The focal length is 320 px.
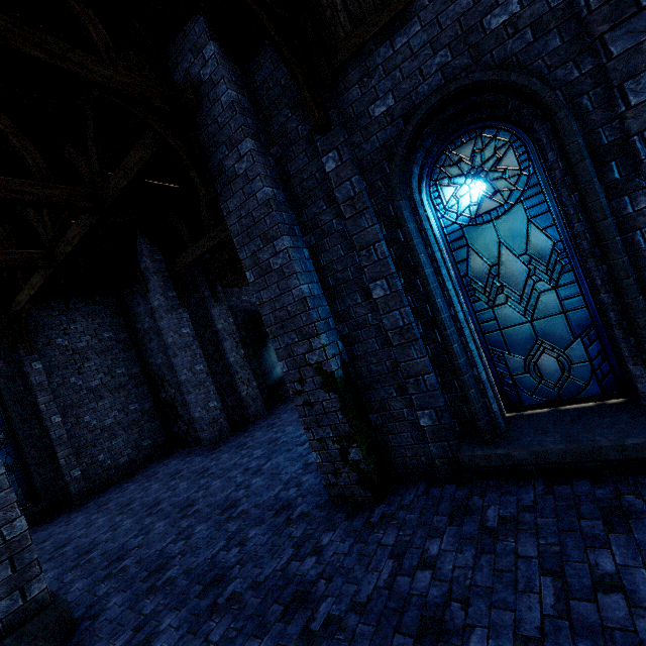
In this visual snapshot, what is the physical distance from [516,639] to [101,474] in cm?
1348

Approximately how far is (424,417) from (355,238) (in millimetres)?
2723

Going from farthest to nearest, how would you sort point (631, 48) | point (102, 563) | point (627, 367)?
point (102, 563), point (627, 367), point (631, 48)

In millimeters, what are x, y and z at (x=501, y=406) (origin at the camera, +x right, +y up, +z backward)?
(2413, -1128, -4375)

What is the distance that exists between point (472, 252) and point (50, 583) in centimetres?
926

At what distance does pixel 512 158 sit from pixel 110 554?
371 inches

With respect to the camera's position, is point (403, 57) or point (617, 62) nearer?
point (617, 62)

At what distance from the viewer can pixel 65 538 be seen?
8.07 metres

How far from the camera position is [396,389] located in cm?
480

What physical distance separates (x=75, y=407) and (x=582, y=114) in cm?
1507

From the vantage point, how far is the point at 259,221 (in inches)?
193

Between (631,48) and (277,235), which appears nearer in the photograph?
(631,48)

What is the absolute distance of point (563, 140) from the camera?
3172mm

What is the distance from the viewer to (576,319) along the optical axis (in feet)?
12.6

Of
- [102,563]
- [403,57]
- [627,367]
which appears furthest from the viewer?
[102,563]

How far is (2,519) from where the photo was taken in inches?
165

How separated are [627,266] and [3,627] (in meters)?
8.08

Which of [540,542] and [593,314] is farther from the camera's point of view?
[593,314]

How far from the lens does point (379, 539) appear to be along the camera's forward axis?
4.00m

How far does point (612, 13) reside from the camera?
116 inches

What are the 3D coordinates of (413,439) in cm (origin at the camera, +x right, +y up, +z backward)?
(134, -173, -480)

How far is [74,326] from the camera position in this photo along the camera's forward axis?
12.3m

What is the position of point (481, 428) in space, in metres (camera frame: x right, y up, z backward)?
(1.97, -1.30, -4.00)
